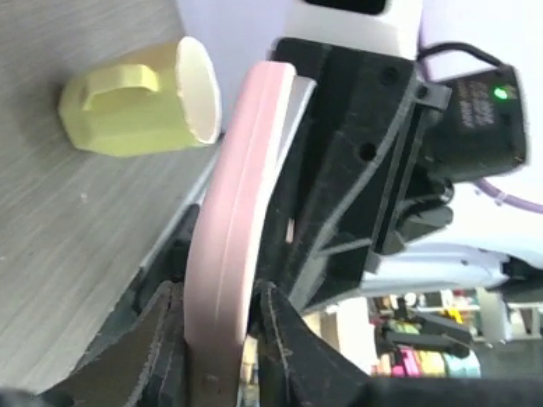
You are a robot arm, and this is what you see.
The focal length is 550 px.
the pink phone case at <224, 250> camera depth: 10 cm
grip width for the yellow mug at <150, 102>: 7 cm
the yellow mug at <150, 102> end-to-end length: 13 cm
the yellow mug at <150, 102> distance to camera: 39 cm
